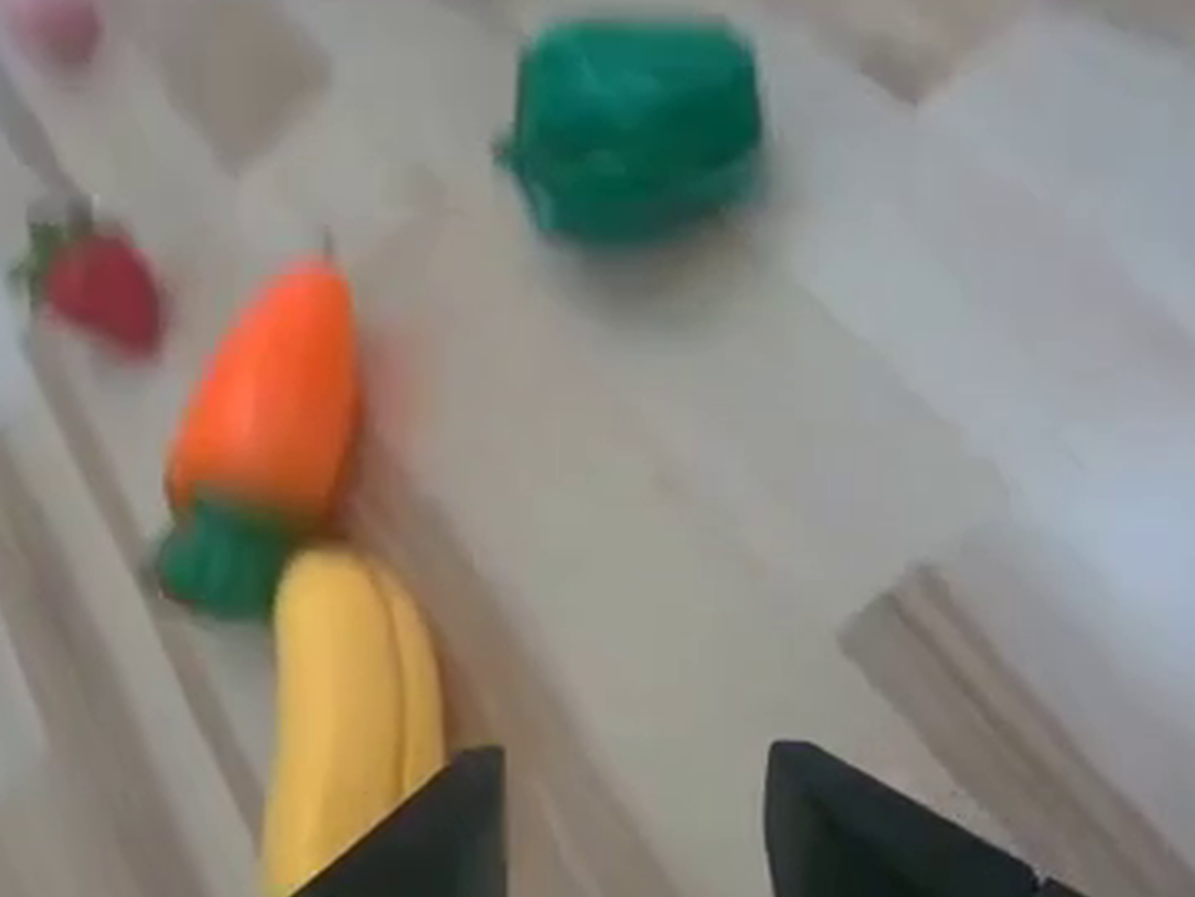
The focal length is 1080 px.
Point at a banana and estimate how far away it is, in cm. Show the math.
Position in the image: (339, 743)
Endpoints: (275, 722), (443, 733)
Size in the image = √((443 − 275)² + (733 − 722)²) = 168 px
Actual size ≈ 3.5 cm
Depth = focal length × actual size ÷ size in the image = 1080 × 3.5 ÷ 168 = 22.5 cm
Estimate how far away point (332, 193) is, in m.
0.304
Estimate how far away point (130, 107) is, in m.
0.356
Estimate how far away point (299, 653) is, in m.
0.230
